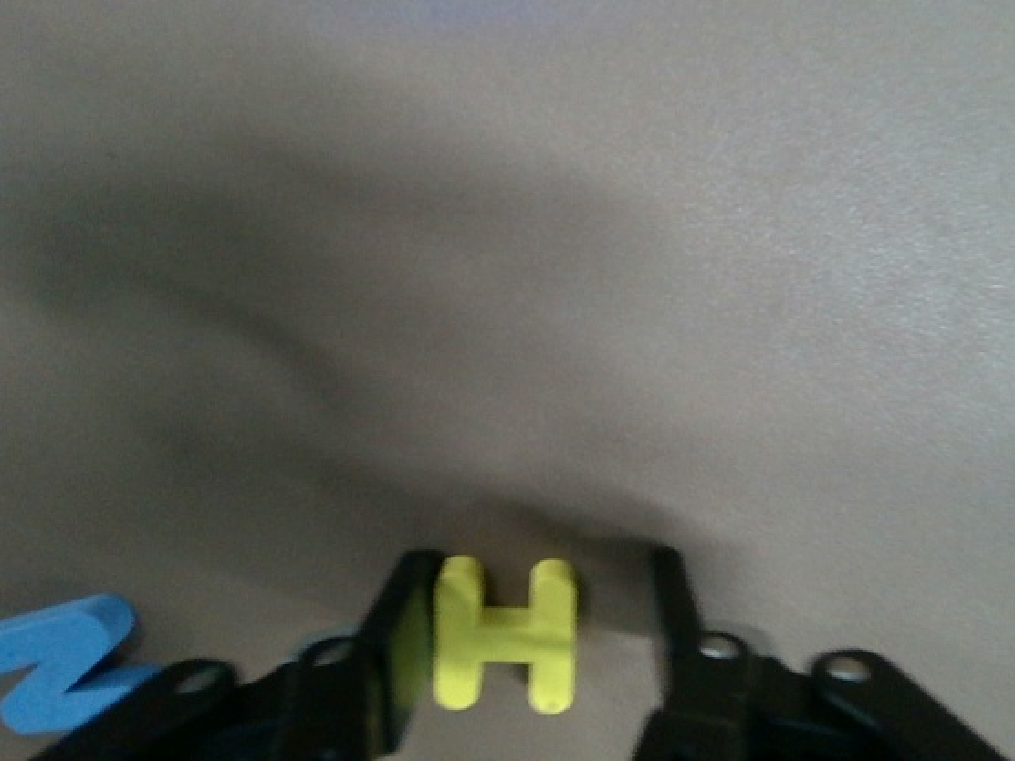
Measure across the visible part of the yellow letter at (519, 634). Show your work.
Physical size ≈ 2.7 cm
Edges: (437, 633), (574, 636)
Apparent size = √((574 − 437)² + (636 − 633)²) = 137 px
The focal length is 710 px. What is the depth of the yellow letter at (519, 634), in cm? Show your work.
Distance from the camera = focal length × physical size ÷ apparent size = 710 × 2.7 ÷ 137 = 14.0 cm
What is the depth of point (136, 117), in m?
0.14
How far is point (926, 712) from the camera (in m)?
0.10
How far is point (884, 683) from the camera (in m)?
0.10
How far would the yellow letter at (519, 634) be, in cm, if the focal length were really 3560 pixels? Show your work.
Distance from the camera = focal length × physical size ÷ apparent size = 3560 × 2.7 ÷ 137 = 70.2 cm
